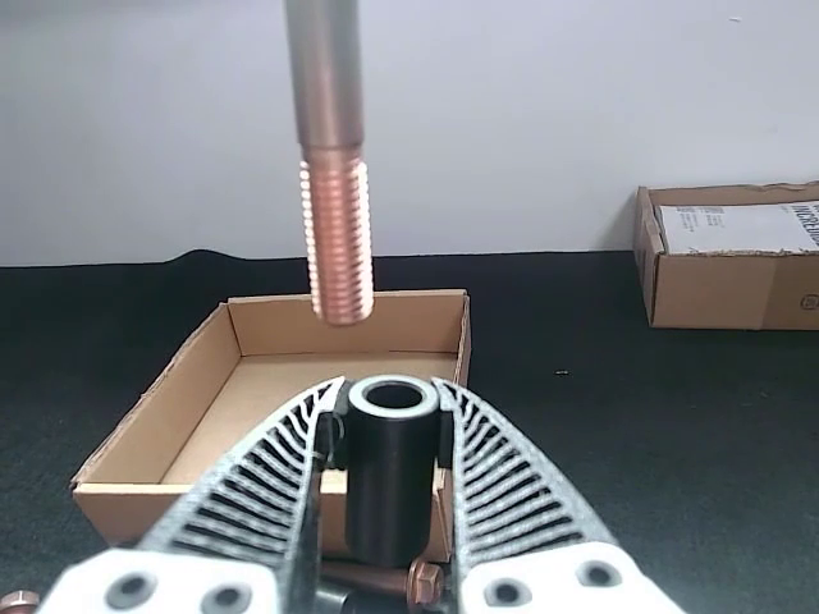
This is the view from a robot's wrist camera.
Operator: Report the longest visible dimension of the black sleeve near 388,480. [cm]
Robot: Around 4.2 centimeters long.
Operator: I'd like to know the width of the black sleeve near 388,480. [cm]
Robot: Probably around 1.8 centimeters.
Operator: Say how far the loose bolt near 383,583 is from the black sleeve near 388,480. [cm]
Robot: It comes to 13.7 centimeters.
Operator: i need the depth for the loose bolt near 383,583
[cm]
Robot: The depth is 23.1 centimeters.
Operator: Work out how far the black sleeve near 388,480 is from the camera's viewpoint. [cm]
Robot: That's 11.8 centimeters.
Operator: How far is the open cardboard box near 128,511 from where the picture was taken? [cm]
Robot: Close to 25.4 centimeters.
